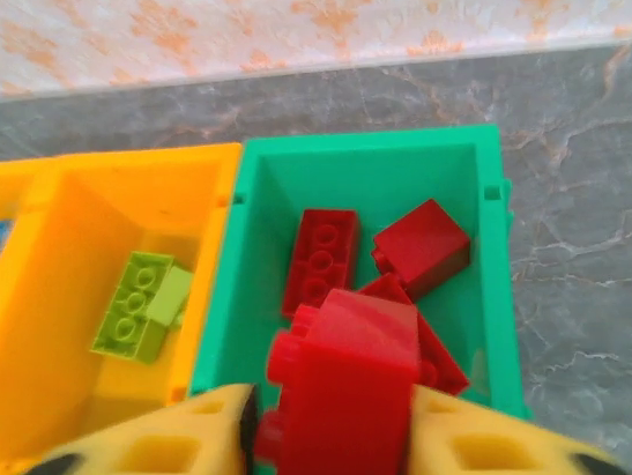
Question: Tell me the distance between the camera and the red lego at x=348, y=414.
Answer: about 7.2 cm

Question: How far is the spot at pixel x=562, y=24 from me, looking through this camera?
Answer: about 30.4 cm

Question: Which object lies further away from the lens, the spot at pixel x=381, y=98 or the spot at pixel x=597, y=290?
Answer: the spot at pixel x=381, y=98

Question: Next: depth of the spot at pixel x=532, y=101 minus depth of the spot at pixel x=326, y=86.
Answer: about -5.4 cm

